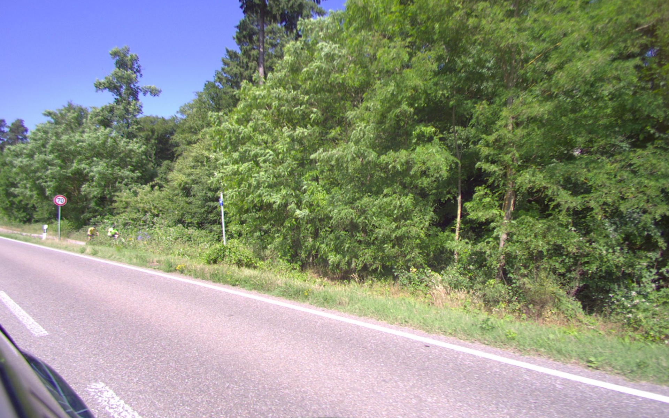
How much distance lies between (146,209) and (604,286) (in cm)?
3222

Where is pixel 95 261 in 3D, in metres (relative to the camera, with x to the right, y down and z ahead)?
(-7.68, 1.70, 11.44)

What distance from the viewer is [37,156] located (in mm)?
34135

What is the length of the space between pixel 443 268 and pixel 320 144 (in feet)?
19.3

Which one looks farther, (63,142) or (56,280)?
(63,142)

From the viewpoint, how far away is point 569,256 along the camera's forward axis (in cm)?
894

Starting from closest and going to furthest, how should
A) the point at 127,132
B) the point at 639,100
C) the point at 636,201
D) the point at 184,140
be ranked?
the point at 636,201, the point at 639,100, the point at 127,132, the point at 184,140

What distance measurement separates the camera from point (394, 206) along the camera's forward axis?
30.2 ft

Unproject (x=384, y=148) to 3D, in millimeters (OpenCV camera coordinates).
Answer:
(1560, -1621, 9757)

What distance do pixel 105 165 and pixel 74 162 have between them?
544 centimetres

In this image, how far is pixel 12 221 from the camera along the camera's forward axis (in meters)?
55.1

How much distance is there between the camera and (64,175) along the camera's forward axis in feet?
105

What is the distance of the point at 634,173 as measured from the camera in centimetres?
678

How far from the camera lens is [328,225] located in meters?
10.8

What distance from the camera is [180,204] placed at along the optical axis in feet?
99.9

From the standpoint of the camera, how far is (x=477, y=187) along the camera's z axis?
8.19 metres

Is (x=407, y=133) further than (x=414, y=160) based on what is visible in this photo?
Yes

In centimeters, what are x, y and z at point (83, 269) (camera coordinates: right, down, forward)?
(-683, 165, 965)

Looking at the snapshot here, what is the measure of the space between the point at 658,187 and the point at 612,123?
2088mm

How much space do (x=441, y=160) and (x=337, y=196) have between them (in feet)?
14.4

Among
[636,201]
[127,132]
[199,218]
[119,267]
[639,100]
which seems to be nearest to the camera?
[636,201]

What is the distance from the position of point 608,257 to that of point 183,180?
28.0 metres

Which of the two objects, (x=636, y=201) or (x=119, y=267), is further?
(x=119, y=267)
